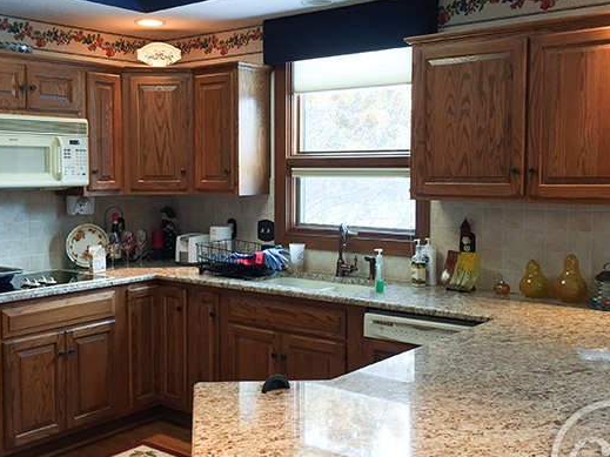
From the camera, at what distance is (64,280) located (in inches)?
156

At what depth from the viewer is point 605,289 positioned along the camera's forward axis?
3152mm

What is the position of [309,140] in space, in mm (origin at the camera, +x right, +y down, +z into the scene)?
(27, -533, 4335)

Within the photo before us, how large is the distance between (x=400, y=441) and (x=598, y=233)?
208 centimetres

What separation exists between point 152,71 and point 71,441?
218 cm

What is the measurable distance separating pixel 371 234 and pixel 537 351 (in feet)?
5.56

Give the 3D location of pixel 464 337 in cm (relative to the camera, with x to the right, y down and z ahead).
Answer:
(57, 39, 263)

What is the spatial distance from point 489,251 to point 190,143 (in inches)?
73.3

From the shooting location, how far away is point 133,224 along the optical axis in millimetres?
4751

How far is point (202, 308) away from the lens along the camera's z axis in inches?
157

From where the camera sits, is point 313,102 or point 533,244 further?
point 313,102

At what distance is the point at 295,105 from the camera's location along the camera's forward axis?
14.3 ft

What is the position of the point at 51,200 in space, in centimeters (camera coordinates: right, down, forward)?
(-154, -17, 425)

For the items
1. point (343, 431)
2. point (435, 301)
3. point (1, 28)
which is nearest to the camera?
point (343, 431)

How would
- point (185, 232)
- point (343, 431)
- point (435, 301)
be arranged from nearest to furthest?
point (343, 431) < point (435, 301) < point (185, 232)

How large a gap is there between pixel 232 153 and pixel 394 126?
957mm

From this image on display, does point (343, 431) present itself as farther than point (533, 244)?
No

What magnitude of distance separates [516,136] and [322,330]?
50.2 inches

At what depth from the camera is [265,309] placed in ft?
12.3

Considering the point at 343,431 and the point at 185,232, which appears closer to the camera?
the point at 343,431

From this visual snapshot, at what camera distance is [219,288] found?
390cm

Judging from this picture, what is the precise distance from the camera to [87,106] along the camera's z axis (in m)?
4.07

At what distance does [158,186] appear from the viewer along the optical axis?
14.2 ft
